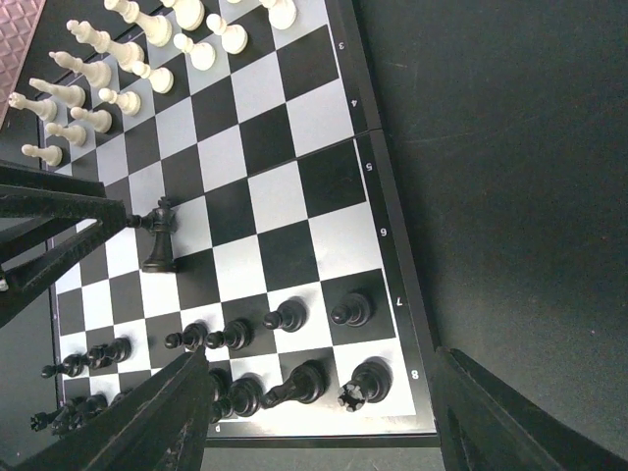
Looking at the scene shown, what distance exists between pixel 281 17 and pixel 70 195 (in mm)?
141

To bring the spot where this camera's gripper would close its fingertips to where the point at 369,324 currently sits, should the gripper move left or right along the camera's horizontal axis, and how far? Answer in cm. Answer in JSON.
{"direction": "right", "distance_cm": 2.4}

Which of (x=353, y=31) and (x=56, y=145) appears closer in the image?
(x=353, y=31)

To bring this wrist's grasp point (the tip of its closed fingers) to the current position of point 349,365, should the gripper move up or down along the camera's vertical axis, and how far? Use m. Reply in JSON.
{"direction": "down", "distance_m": 0.027}

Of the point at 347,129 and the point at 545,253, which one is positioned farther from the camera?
the point at 347,129

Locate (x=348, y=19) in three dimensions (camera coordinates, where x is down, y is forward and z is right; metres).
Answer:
(-0.109, 0.191, 0.019)

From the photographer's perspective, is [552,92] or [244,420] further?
[244,420]

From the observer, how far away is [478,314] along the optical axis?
16.8 centimetres

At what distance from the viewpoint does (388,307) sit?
17.1cm

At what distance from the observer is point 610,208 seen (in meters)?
0.15

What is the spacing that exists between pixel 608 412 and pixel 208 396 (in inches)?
5.96

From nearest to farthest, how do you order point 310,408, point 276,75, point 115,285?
point 310,408 < point 276,75 < point 115,285

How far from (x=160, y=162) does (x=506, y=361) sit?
22.1 centimetres

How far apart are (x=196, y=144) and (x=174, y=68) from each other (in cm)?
5.7

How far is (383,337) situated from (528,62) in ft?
0.45

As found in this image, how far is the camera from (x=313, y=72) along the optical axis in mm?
197

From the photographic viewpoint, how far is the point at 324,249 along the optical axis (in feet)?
0.61

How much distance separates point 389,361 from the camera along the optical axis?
169mm

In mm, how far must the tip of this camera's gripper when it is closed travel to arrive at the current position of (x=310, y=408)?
103

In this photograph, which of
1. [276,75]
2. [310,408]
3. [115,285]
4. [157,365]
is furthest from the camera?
[115,285]

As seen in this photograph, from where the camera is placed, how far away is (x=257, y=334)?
202mm

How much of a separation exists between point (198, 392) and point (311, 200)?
0.12 m

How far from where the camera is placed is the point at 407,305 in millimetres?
167

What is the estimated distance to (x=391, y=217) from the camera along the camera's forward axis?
17.4 cm

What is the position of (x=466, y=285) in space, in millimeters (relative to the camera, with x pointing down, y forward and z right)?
(22, 172, 70)

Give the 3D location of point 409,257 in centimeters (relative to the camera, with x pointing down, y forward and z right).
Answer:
(0.9, 17.0, 4.4)

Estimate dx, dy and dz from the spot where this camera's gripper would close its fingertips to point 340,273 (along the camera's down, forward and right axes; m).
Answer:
(-0.016, 0.087, 0.012)
